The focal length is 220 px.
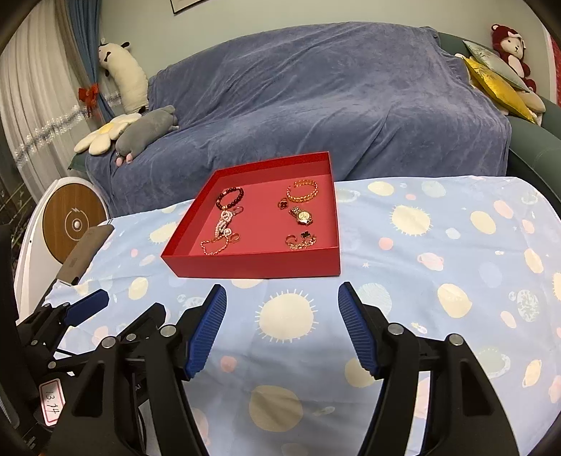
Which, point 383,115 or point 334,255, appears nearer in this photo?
point 334,255

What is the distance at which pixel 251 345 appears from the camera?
212mm

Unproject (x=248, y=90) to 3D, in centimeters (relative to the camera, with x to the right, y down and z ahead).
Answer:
(-16.8, -73.1, 100.4)

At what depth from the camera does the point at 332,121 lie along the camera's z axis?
71.6cm

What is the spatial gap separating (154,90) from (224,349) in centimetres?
174.8

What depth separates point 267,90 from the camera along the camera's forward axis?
3.226 feet

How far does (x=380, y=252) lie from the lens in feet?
0.863

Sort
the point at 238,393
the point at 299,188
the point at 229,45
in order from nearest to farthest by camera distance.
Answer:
the point at 238,393 → the point at 299,188 → the point at 229,45

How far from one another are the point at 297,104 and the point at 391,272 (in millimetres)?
888

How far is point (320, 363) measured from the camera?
0.183 m

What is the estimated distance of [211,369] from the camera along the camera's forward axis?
7.69 inches

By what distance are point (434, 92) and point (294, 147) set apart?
0.788 meters

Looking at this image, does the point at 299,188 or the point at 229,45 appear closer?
the point at 299,188

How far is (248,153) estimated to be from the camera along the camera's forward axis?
2.632 feet

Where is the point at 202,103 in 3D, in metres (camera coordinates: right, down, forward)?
(-0.478, -0.764, 1.140)

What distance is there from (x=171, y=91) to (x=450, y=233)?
1687 mm

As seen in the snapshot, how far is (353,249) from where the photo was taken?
0.904ft

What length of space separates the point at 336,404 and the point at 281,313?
4.68 inches

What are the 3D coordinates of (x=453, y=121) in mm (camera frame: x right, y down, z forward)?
(689, -424, 600)

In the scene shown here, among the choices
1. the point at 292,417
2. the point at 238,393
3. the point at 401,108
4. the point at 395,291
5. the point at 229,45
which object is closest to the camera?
the point at 292,417

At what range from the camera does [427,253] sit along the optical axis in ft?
0.788

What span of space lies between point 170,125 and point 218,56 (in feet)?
1.815

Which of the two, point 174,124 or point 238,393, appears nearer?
point 238,393
